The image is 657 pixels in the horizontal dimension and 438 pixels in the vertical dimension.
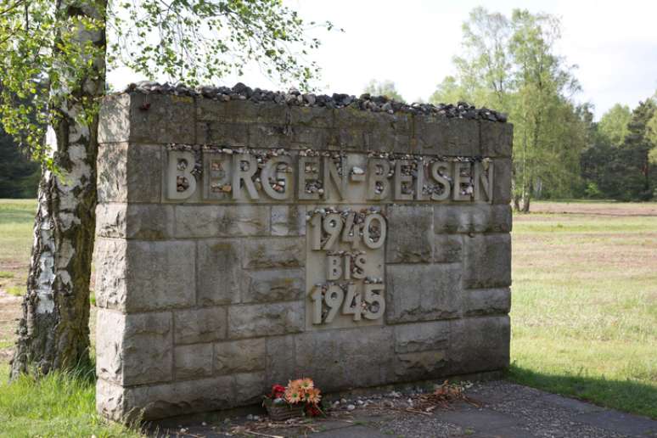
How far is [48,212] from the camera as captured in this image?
723 centimetres

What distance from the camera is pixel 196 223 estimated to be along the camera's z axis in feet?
19.5

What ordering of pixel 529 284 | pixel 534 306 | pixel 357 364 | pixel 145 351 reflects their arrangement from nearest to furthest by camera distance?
pixel 145 351, pixel 357 364, pixel 534 306, pixel 529 284

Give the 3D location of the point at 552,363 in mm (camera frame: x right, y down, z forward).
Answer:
(2375, 1537, 8398)

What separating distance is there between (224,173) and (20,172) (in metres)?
49.8

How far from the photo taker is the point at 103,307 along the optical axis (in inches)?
235

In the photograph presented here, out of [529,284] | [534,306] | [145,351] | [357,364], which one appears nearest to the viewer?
[145,351]

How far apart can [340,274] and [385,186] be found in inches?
34.7

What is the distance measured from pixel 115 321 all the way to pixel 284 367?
4.67ft

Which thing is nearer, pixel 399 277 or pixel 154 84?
pixel 154 84

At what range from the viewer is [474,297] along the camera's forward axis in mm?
7465

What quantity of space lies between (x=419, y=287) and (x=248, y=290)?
68.0 inches

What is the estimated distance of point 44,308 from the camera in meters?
7.30

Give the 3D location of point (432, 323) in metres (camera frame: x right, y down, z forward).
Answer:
(0.95, 0.95, 7.20)

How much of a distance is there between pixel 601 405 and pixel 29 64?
5558 mm

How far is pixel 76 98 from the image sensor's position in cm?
738

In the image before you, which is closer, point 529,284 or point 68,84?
point 68,84

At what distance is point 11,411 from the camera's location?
20.4ft

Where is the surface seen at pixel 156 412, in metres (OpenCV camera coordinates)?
(-1.26, 1.41, 5.78)

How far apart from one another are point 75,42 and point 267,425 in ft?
12.6

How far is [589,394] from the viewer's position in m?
7.07

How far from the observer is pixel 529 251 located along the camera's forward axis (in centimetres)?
2281

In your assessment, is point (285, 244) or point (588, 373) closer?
point (285, 244)
